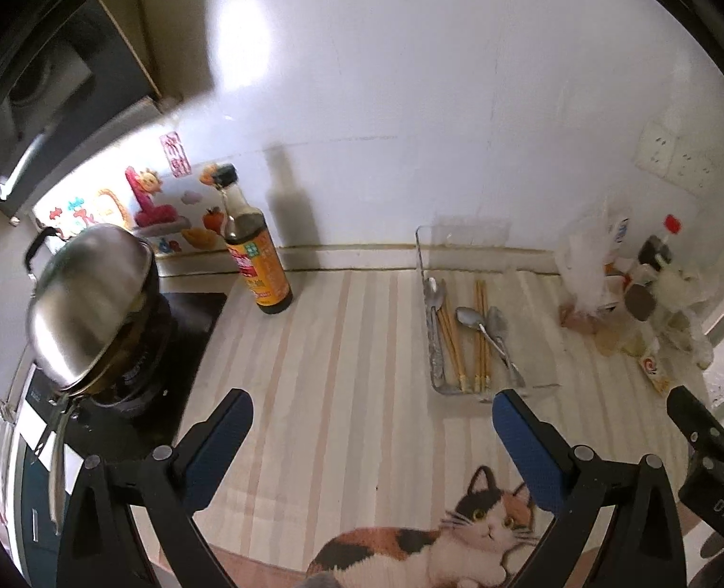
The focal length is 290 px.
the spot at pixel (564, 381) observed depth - 0.36 m.
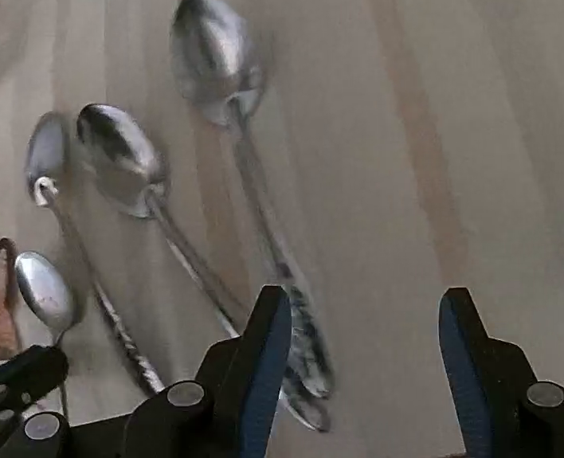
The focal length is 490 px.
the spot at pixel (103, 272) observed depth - 0.24 m.
